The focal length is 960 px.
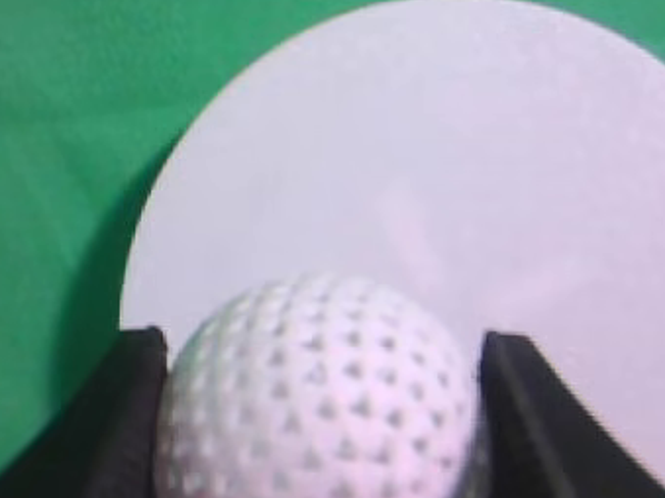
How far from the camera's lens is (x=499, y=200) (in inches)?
7.14

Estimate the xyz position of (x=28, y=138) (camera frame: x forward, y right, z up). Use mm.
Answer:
(202, -64, 23)

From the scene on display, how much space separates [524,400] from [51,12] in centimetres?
14.4

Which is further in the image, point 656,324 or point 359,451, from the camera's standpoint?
point 656,324

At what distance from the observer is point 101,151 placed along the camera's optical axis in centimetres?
19.9

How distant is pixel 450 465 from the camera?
0.335 feet

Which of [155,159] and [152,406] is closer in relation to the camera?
[152,406]

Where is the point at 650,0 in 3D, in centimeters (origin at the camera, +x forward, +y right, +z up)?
(18.3, 6.1, 4.7)

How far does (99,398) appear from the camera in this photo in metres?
0.100

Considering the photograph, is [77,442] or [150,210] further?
[150,210]

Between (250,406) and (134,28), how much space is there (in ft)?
0.394

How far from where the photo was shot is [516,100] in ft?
0.592

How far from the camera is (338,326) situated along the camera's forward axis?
0.105 meters

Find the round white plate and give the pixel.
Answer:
(548, 193)

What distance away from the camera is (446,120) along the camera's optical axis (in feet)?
0.596

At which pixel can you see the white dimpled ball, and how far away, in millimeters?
[322, 451], 98 millimeters

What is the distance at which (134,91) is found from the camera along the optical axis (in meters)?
0.198

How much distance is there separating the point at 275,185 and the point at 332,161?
0.012 m
